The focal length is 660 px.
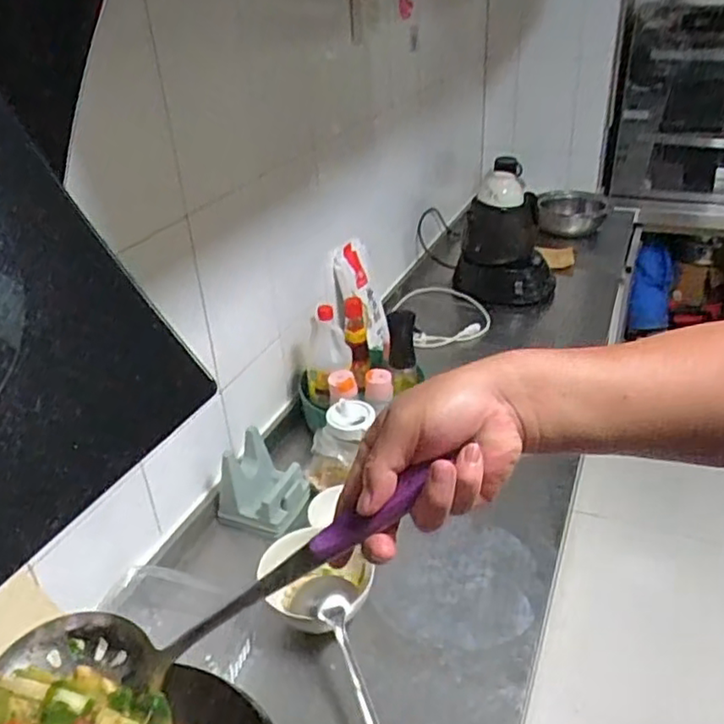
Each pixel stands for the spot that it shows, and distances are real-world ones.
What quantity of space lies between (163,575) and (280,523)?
7.98 inches

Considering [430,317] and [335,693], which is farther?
[430,317]

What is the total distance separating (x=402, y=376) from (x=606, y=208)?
1096mm

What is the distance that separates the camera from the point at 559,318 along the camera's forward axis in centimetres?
187.4

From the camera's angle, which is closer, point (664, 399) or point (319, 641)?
point (664, 399)

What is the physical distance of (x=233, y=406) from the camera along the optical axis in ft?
4.111

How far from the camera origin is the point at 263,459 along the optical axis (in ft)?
3.562

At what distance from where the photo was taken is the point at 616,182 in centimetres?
230.2

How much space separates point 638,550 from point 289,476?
115.5 cm

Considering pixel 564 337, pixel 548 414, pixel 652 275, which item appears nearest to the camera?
pixel 548 414

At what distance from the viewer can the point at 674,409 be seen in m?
0.416

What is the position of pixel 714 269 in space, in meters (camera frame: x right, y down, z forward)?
(1.265, -0.333, 2.370)

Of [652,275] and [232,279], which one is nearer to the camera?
[232,279]

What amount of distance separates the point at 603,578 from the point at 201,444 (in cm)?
124.4

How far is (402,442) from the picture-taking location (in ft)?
1.269

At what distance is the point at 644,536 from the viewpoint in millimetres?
1763

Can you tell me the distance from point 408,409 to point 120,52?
73.2 cm

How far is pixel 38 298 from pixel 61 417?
55 mm

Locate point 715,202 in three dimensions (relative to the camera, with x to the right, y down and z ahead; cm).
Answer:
(102.9, -46.5, 192.3)

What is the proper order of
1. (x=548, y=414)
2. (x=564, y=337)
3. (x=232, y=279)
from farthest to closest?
(x=564, y=337) > (x=232, y=279) > (x=548, y=414)

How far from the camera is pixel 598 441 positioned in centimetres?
41.8

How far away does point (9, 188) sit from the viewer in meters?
0.297

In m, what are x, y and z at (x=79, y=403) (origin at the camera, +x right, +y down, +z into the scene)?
(-0.123, 0.018, 0.287)
